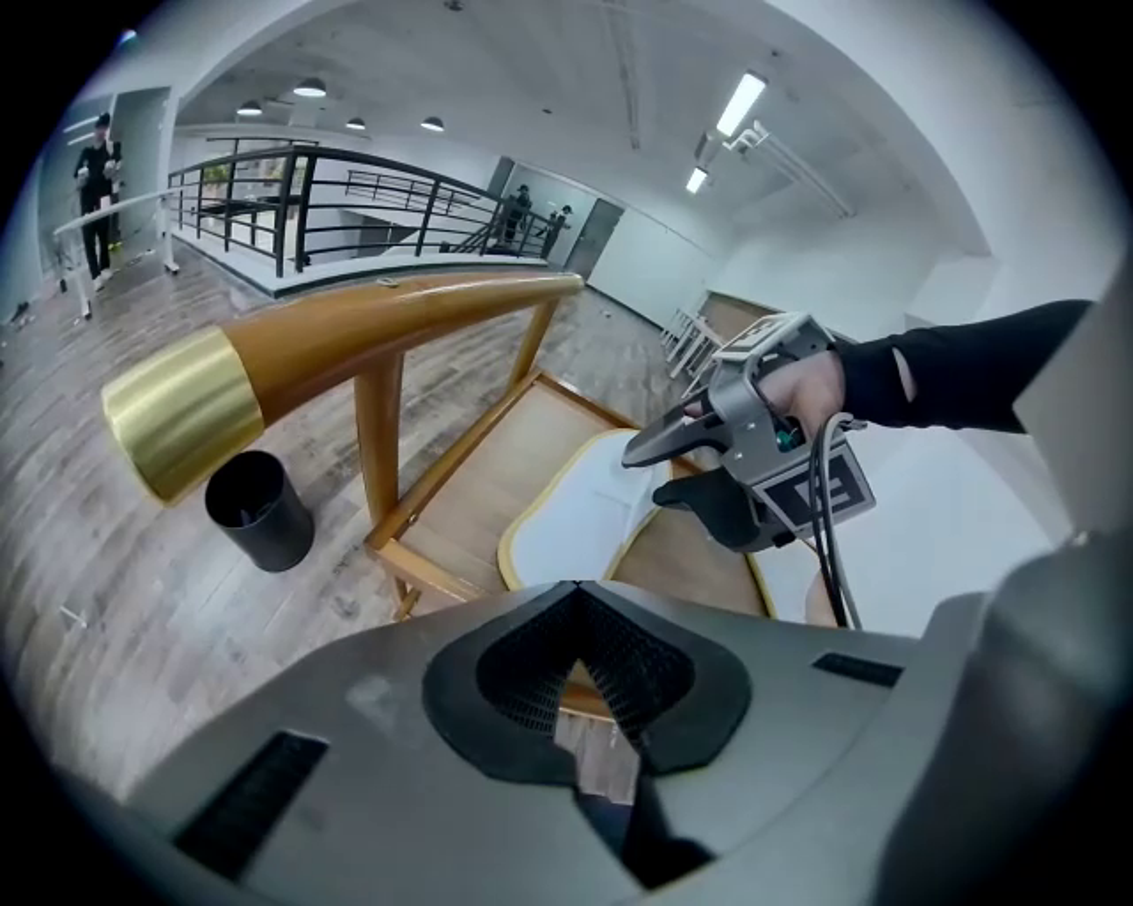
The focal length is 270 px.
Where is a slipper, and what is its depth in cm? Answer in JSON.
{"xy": [576, 515], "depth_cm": 21.5}
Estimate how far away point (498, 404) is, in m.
0.26
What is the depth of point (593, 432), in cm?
32.9
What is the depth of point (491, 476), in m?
0.21
